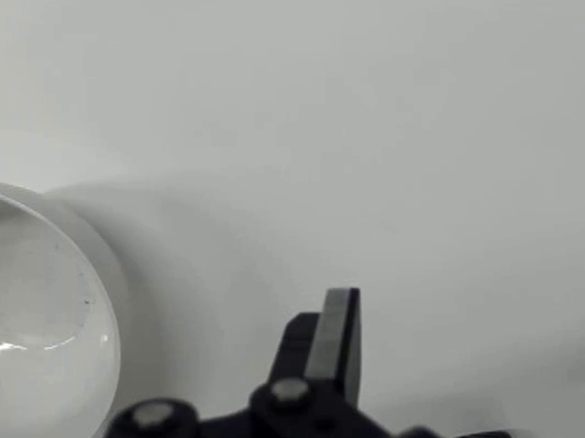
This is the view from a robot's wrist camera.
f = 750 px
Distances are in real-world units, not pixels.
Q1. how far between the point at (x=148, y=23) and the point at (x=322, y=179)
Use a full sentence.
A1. From the point at (x=148, y=23) to the point at (x=322, y=179) it is 12.2 cm.

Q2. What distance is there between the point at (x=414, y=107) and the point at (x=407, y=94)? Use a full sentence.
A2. The actual distance between the point at (x=414, y=107) and the point at (x=407, y=94) is close to 0.7 cm.

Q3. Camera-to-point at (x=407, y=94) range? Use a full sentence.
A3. The camera sees the point at (x=407, y=94) at a depth of 40.4 cm.

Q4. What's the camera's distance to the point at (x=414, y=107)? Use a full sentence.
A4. The depth at the point at (x=414, y=107) is 40.5 cm.

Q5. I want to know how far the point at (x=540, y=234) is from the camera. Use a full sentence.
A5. The distance from the camera to the point at (x=540, y=234) is 41.0 cm.

